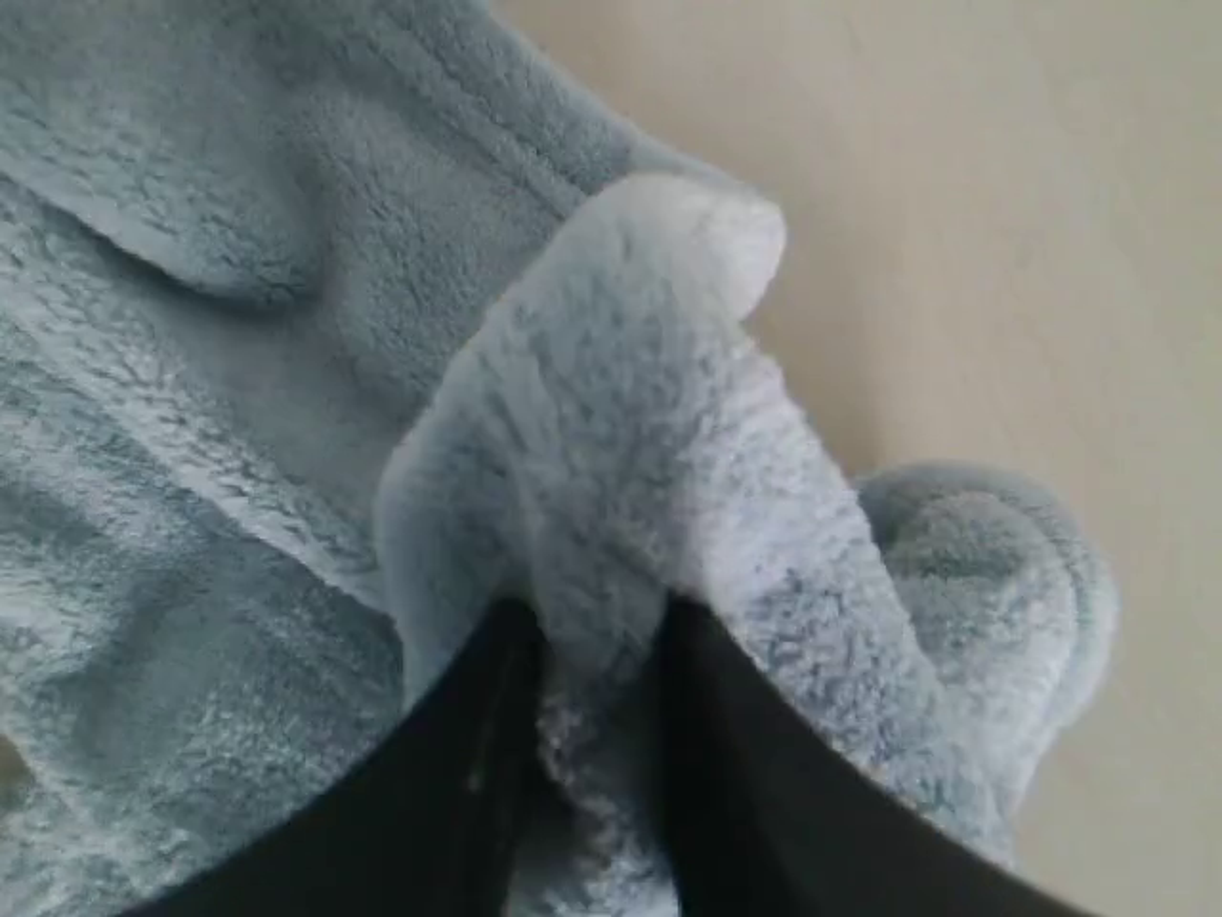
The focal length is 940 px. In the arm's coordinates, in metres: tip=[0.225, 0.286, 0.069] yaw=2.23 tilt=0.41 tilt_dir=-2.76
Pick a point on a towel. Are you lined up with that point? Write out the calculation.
Towel: at (277, 205)
Spot straight below the gripper: (603, 668)
Gap right in the picture ≈ -0.058 m
Gap up in the picture ≈ 0.075 m
Picture right, in the arm's axes = (cos(yaw), sin(yaw)) = (cos(2.23), sin(2.23)) = (-0.612, 0.790)
Picture up, in the arm's axes = (-sin(yaw), cos(yaw)) = (-0.790, -0.612)
Move = gap right * picture right + gap up * picture up = -0.058 * (-0.612, 0.790) + 0.075 * (-0.790, -0.612) = (-0.024, -0.092) m
Target = tip + move = (0.225, 0.286) + (-0.024, -0.092) = (0.201, 0.194) m
Length of the move = sqrt((-0.024)^2 + (-0.092)^2) = 0.095 m
Lined up (within 0.02 m)? 0.095 >= 0.02, so no
